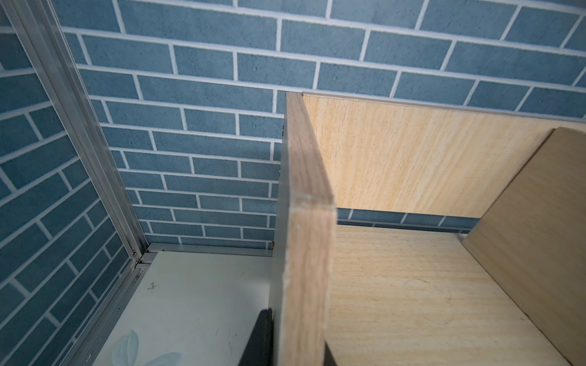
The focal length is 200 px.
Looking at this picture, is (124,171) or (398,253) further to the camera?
(124,171)

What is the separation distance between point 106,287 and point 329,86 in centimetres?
56.3

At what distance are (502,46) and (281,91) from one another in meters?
0.318

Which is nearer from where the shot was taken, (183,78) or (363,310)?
(363,310)

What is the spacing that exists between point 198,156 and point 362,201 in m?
0.326

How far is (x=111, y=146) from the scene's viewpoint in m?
0.379

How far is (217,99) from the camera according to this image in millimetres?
333

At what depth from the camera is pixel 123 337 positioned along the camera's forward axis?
34.0 centimetres

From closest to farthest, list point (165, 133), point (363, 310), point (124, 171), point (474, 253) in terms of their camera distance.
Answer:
point (363, 310), point (474, 253), point (165, 133), point (124, 171)

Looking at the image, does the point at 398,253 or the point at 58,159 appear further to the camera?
the point at 58,159

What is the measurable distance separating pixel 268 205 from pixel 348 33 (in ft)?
1.022

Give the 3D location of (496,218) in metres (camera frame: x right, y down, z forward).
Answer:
(0.217, 0.025, 0.213)

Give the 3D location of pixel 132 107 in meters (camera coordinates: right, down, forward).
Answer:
(-0.259, -0.133, 0.343)

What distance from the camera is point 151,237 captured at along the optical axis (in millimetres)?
510

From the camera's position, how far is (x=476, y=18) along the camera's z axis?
0.905 ft

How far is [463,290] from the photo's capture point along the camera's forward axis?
0.533ft

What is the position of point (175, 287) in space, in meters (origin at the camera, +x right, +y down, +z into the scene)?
(-0.228, 0.179, 0.414)

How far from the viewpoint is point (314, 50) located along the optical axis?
29.8 cm

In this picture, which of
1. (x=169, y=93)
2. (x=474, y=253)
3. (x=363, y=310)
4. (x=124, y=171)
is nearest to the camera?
(x=363, y=310)

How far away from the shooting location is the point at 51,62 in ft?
0.930

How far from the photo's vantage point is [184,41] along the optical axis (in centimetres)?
29.3

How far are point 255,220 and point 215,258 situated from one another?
120 millimetres

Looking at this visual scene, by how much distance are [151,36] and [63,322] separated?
0.449 m
